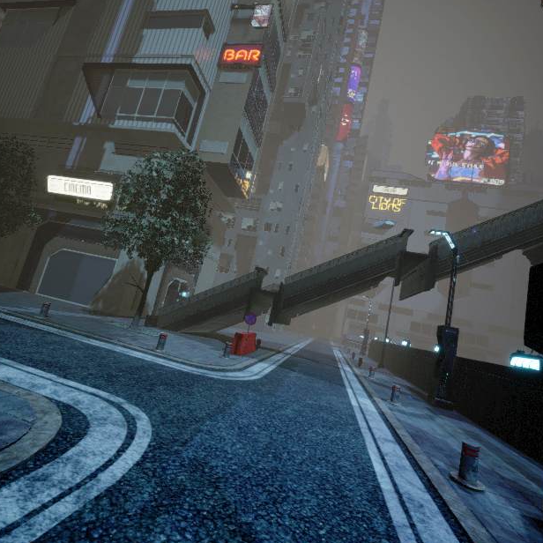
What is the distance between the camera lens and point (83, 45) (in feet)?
70.9

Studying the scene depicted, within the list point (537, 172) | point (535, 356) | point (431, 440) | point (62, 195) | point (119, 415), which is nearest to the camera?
point (119, 415)

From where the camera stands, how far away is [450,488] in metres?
4.12

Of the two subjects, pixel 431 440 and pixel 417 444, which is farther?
pixel 431 440

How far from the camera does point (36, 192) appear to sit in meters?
19.7

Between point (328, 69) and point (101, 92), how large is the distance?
108ft

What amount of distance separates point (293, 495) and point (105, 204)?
20.3m

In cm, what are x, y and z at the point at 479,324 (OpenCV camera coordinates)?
(5123, 1321, 6986)

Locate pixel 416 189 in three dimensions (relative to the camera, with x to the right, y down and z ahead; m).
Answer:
(40.60, -23.03, 79.42)

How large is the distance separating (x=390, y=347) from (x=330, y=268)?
41.3 ft

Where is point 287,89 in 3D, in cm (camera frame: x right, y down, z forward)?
(218, -2436, 3796)

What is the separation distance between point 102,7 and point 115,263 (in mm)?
20874

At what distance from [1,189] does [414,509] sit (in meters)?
22.2

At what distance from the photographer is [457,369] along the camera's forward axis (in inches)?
434

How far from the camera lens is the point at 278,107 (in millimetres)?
41235

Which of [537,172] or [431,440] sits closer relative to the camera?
[431,440]

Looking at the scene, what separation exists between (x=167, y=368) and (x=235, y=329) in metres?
20.6

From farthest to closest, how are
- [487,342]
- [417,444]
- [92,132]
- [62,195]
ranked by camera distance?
[487,342] → [92,132] → [62,195] → [417,444]

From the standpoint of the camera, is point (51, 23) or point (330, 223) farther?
point (330, 223)

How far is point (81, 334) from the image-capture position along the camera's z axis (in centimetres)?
926

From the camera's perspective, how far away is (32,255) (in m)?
18.7

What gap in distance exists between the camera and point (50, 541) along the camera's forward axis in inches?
77.6

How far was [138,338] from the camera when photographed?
34.9 feet
